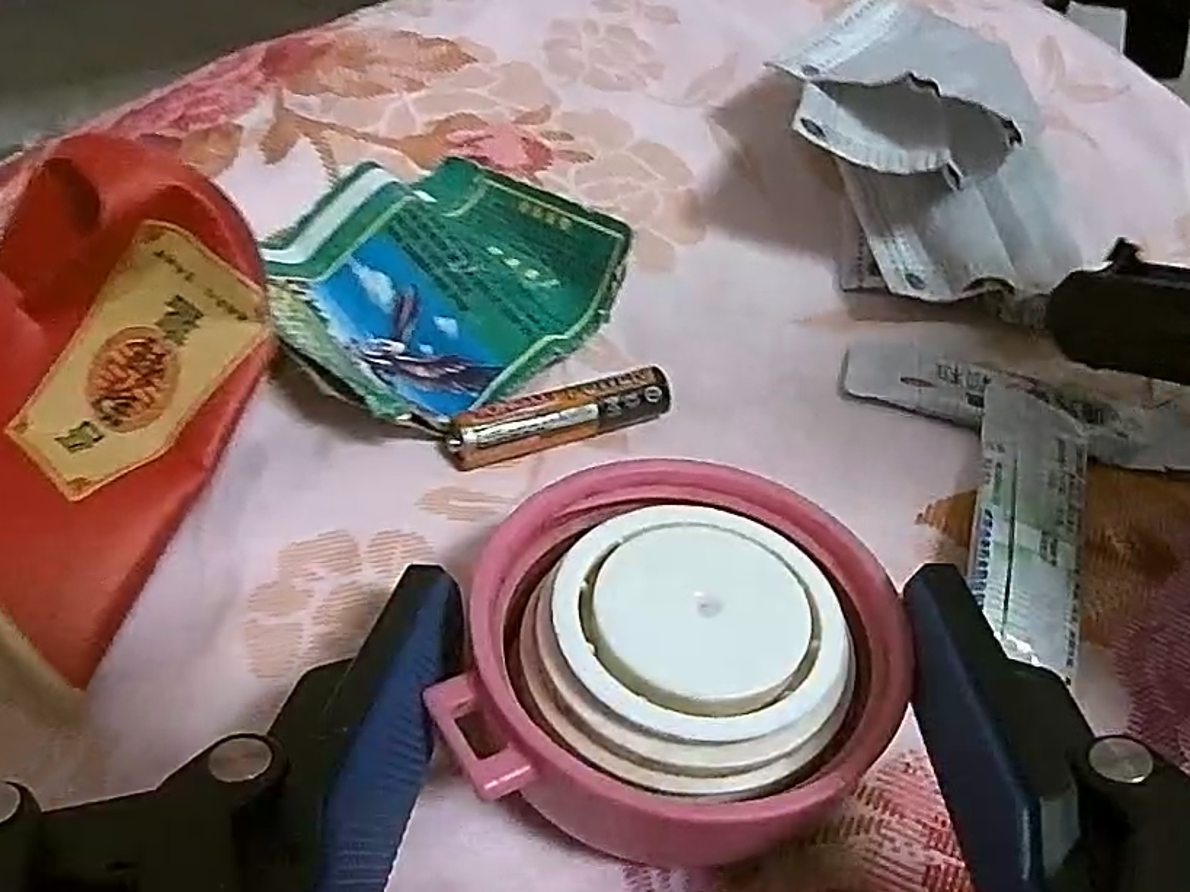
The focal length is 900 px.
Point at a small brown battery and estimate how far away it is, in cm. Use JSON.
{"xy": [559, 418], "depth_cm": 15.8}
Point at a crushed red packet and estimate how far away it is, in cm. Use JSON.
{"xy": [86, 395], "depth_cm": 12.1}
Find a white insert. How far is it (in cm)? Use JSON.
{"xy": [688, 656], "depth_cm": 10.2}
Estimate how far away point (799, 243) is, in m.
0.214
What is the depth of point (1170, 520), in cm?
15.4
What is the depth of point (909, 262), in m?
0.201
